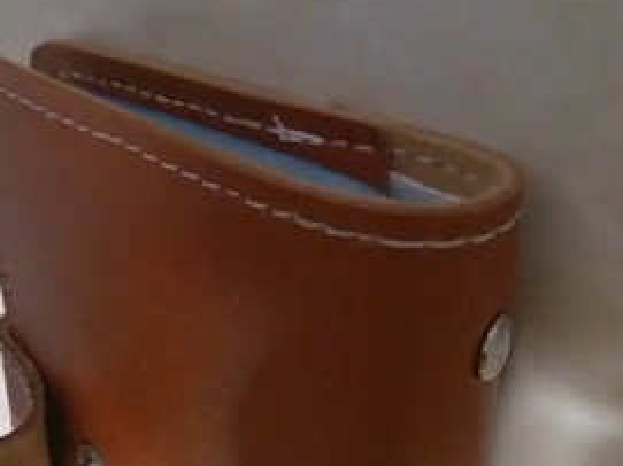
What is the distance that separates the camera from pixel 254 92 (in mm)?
99

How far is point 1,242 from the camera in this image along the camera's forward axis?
0.393 ft

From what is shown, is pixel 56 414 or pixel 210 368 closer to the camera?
pixel 210 368

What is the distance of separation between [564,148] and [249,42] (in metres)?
0.038

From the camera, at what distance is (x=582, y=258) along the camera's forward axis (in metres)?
0.085

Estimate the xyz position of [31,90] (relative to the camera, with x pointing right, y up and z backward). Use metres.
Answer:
(-0.032, 0.016, -0.103)

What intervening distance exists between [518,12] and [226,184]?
3.0 cm

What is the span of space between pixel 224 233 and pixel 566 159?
32 millimetres

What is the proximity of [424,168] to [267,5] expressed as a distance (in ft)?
0.087

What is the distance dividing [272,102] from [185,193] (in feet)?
0.051

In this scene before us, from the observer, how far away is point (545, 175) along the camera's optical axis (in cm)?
8.4

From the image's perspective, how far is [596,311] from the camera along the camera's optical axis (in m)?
0.086

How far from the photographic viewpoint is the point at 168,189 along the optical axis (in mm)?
90

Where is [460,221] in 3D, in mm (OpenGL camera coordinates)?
(12, 1, -75)

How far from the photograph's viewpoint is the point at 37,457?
0.121 m

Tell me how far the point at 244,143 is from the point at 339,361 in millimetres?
29

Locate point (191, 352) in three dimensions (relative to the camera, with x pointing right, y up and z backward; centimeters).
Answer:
(-1.3, -1.3, -9.6)

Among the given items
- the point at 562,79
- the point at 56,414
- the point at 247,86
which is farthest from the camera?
the point at 56,414

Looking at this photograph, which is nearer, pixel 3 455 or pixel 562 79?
pixel 562 79

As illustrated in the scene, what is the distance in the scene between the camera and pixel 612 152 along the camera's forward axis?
79 millimetres

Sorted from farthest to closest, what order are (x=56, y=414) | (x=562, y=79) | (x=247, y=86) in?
1. (x=56, y=414)
2. (x=247, y=86)
3. (x=562, y=79)

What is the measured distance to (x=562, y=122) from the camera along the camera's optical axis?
8.1 centimetres

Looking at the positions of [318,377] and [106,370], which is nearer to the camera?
[318,377]
